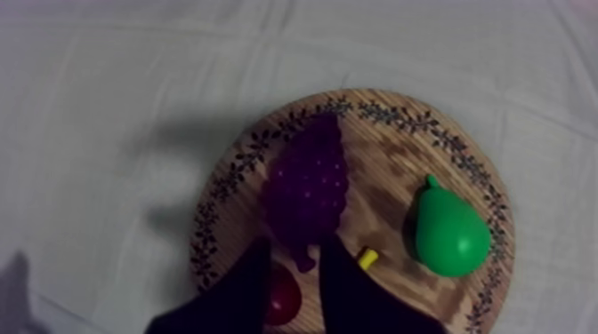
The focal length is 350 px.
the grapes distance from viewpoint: 10.0 inches.
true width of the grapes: 2.5 inches.
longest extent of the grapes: 3.8 inches.
